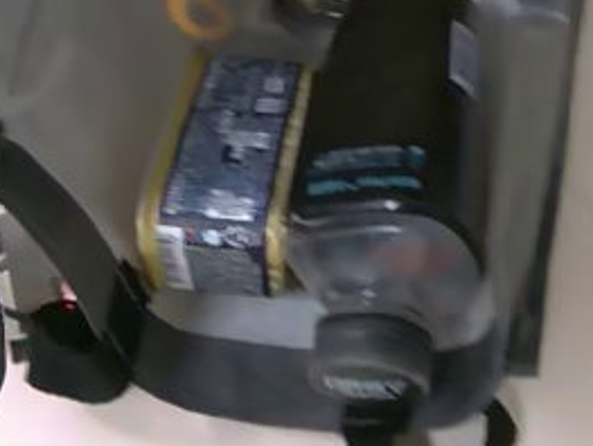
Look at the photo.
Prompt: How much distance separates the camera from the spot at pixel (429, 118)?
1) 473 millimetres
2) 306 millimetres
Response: 2

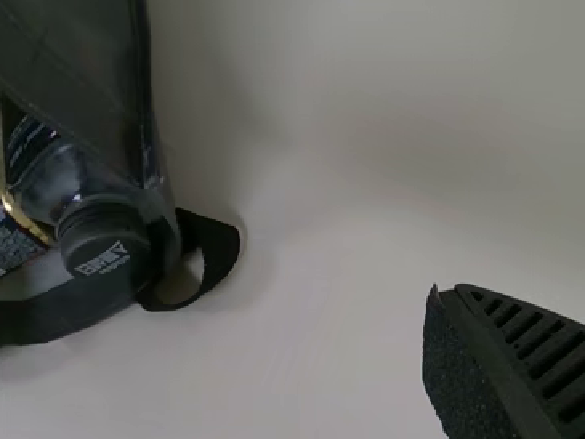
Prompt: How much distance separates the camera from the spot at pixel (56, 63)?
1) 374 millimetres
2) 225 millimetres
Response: 2

